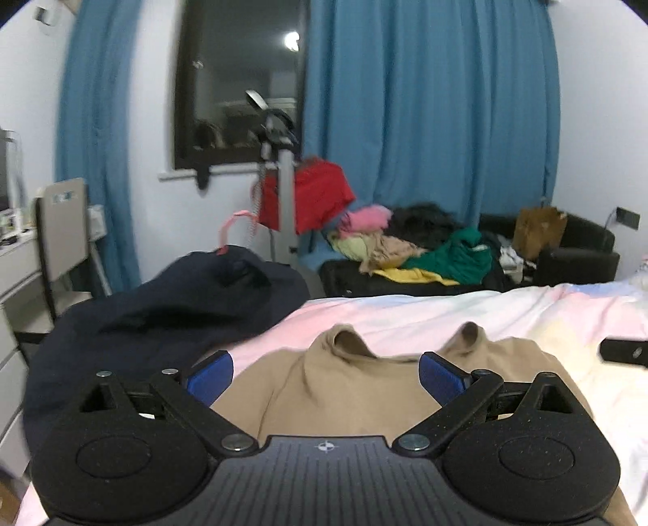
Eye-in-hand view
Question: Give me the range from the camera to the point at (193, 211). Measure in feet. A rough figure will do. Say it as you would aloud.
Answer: five feet

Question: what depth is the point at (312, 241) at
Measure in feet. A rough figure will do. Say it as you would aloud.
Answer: five feet

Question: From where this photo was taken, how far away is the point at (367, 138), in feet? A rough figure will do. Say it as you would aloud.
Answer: four feet

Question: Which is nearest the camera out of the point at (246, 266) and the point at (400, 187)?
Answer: the point at (246, 266)

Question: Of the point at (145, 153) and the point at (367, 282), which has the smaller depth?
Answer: the point at (367, 282)

